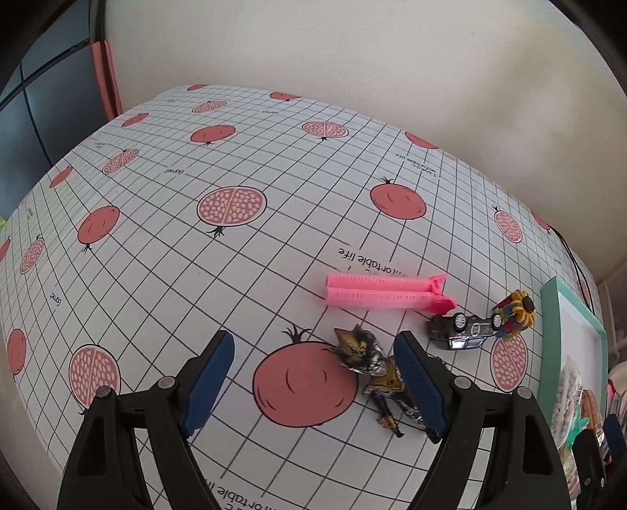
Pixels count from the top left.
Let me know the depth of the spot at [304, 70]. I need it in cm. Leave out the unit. 39.9
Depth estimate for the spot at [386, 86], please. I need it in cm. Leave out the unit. 35.9
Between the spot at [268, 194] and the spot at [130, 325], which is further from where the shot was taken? spot at [268, 194]
